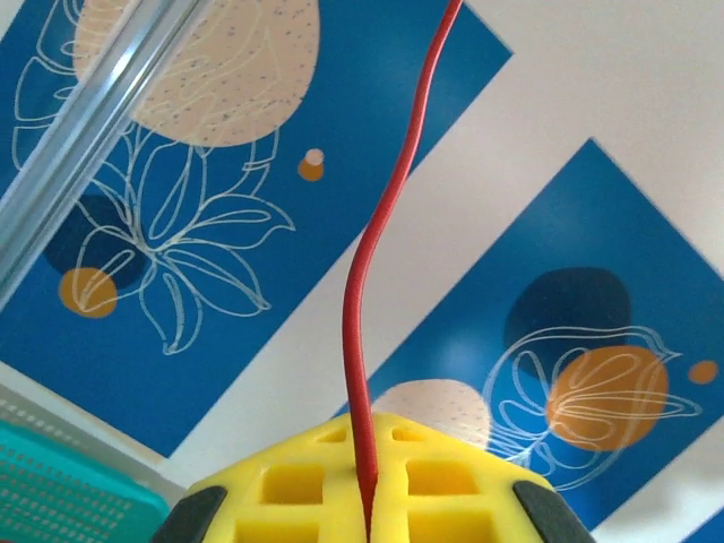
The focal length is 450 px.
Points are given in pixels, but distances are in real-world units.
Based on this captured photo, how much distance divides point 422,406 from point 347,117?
355 millimetres

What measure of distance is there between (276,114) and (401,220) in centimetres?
16.9

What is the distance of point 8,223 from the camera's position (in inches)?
16.81

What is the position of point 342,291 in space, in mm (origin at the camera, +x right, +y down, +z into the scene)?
(-23, 23, 506)

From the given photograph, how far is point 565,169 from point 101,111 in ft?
1.553

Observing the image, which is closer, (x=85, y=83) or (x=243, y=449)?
(x=85, y=83)

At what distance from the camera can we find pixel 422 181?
1.568 ft

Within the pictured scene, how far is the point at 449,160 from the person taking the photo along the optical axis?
474 millimetres

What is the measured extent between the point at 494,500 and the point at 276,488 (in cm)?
3.5

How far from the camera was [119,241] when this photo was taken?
473mm

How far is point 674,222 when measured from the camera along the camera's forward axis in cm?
51.1

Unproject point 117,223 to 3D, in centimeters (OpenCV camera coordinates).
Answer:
(-26.0, -5.0, 46.8)

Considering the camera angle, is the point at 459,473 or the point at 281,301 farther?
the point at 281,301

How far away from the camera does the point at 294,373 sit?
532 millimetres

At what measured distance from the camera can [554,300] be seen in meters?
0.528

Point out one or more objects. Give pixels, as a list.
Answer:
- red cable [361,260]

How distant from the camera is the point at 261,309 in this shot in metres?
0.506

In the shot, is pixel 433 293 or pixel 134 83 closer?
pixel 134 83
